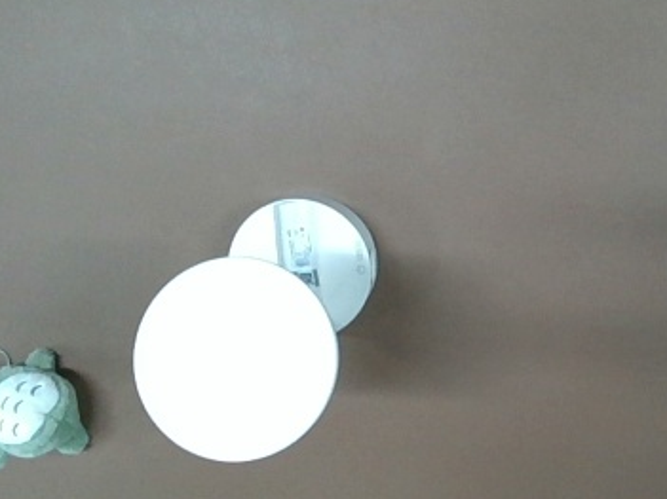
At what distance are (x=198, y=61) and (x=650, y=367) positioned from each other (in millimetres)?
457

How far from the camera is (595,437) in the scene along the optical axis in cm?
62.2

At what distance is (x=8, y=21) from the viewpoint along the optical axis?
0.649 m

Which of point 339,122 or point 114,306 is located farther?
point 114,306

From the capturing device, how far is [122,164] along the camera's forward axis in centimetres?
65.4

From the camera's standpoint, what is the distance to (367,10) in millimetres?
594

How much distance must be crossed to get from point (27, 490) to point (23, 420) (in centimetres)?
13.1

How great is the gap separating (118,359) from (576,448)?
0.419 meters

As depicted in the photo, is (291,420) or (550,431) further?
(550,431)

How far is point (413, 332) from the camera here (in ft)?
2.085

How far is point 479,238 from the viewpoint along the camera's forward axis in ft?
2.000

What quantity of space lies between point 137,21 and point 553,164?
35.3 cm

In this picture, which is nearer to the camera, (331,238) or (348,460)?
(331,238)

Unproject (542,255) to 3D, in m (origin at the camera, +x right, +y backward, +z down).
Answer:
(0.176, -0.602, 0.004)

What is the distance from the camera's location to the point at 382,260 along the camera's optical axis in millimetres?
629

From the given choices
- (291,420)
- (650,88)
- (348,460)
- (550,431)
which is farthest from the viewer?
(348,460)

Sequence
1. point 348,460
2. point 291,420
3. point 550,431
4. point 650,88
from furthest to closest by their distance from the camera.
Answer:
point 348,460 → point 550,431 → point 650,88 → point 291,420

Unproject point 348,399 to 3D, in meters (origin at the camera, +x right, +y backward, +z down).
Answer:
(0.015, -0.658, 0.135)

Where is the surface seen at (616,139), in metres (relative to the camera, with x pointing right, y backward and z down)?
(0.228, -0.574, -0.090)

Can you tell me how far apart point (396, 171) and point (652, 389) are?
0.959 feet

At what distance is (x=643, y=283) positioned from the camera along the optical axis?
1.937ft

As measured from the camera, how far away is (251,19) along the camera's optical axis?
612 mm

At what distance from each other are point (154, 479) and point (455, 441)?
285 millimetres
